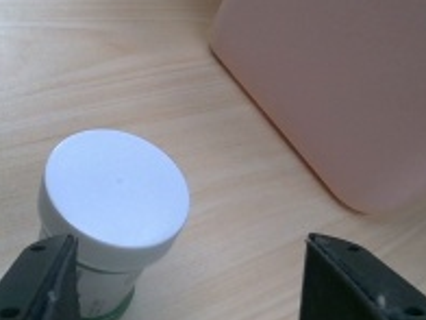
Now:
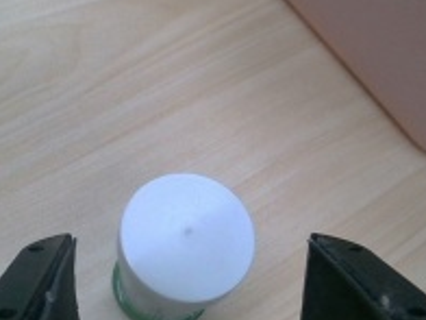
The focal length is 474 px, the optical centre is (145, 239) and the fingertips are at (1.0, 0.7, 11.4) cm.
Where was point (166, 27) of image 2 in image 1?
[112, 60]
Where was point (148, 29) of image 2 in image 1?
[95, 58]
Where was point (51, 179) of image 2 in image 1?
out of view
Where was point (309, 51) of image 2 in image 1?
[242, 107]
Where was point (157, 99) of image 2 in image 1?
[97, 114]
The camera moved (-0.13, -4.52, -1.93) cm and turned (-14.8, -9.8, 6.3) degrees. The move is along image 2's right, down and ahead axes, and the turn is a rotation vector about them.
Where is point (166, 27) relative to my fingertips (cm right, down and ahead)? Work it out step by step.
Match in image 1: (112, 60)
Lens distortion: small
Corrected for the turn = (112, 60) rotated by (14.8, 9.8, -6.3) degrees = (165, -98)
Parallax in y = -98 - 27 = -125 px
Pixels from centre = -98 - 239 = -337 px
Depth = (focal length * move down - pixels from centre * move ahead) / parallax = (474 * (-4.52) - (-337) * (-1.93)) / (-125) = (-2142.48 - 650.41) / (-125) = -2792.89 / (-125) = 22.3 cm
Right of the camera = (x - centre x) * depth / focal length = (166 - 145) * 22.3 / 474 = 1.0 cm
Down from the camera = (y - centre y) * depth / focal length = (27 - 239) * 22.3 / 474 = -10.0 cm
From the fingertips = (right, down, depth) - fingertips = (1.0, -10.0, 22.3) - (1.0, 0.7, 11.4) = (0.0, -10.7, 10.9) cm
Is that point where the fingertips would close? no
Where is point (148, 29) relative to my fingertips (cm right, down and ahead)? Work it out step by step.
Match in image 1: (95, 58)
Lens distortion: small
Corrected for the turn = (95, 58) rotated by (14.8, 9.8, -6.3) degrees = (146, -96)
Parallax in y = -96 - 29 = -125 px
Pixels from centre = -96 - 239 = -335 px
Depth = (focal length * move down - pixels from centre * move ahead) / parallax = (474 * (-4.52) - (-335) * (-1.93)) / (-125) = (-2142.48 - 646.55) / (-125) = -2789.03 / (-125) = 22.3 cm
Right of the camera = (x - centre x) * depth / focal length = (148 - 145) * 22.3 / 474 = 0.1 cm
Down from the camera = (y - centre y) * depth / focal length = (29 - 239) * 22.3 / 474 = -9.9 cm
From the fingertips = (right, down, depth) - fingertips = (0.1, -9.9, 22.3) - (1.0, 0.7, 11.4) = (-0.9, -10.6, 10.9) cm
Is that point where the fingertips would close? no
